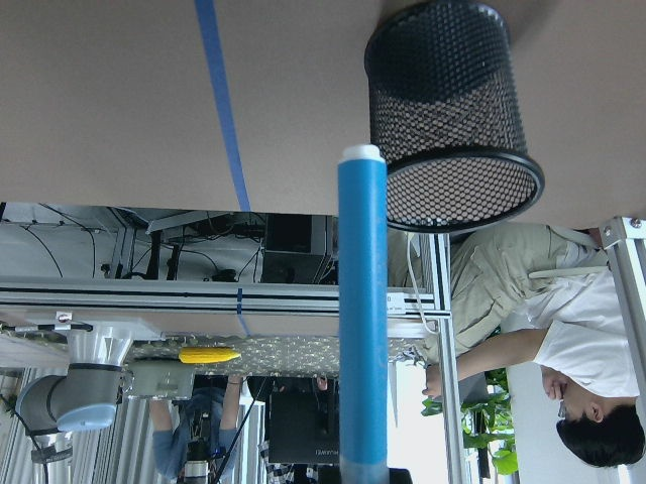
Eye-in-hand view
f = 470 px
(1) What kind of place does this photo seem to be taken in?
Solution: It seems to be an indoor lab or workspace with metal-framed tables, robotic equipment and people in the background.
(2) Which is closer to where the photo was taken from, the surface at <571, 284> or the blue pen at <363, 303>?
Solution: blue pen at <363, 303>
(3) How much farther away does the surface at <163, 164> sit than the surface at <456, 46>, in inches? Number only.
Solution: 6.6
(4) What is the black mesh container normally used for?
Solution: It is normally used to hold pens, pencils and other small desk items.
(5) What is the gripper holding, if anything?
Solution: It appears to be holding a blue marker-like stick with a white tip.
